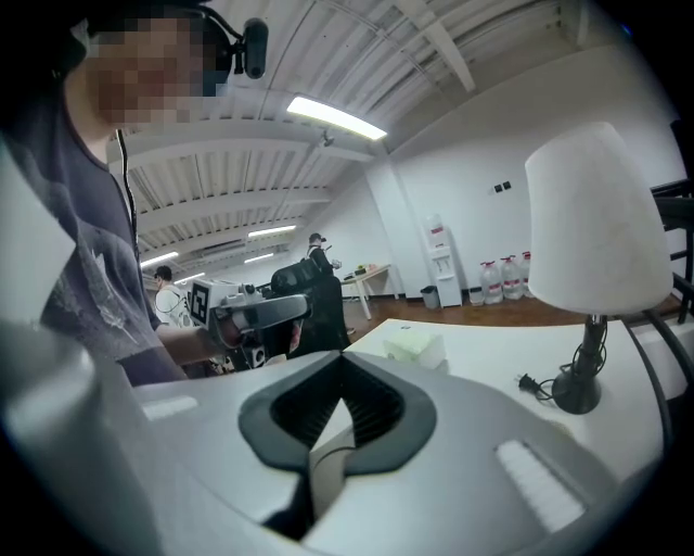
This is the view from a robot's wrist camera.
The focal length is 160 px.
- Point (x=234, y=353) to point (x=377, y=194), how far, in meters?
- ~2.97 metres
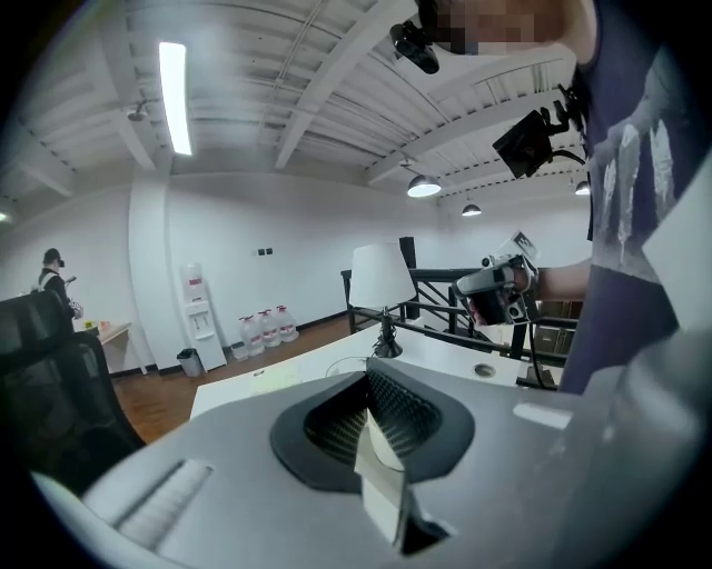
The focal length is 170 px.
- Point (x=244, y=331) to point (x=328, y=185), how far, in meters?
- ~2.74 metres
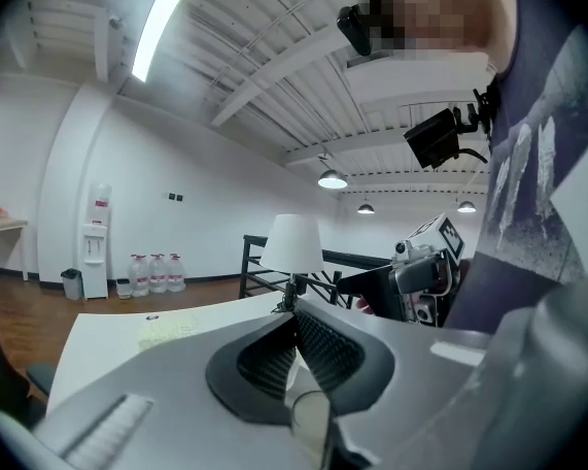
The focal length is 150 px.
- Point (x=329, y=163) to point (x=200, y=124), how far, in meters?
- ~2.96 metres
